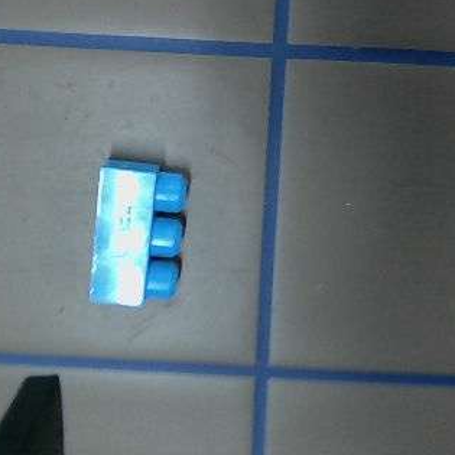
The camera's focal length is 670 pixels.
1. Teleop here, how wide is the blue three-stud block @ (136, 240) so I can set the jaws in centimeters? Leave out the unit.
5.7
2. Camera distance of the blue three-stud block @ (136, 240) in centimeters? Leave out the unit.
44.9
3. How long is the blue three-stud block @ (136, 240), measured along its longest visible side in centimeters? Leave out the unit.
9.8
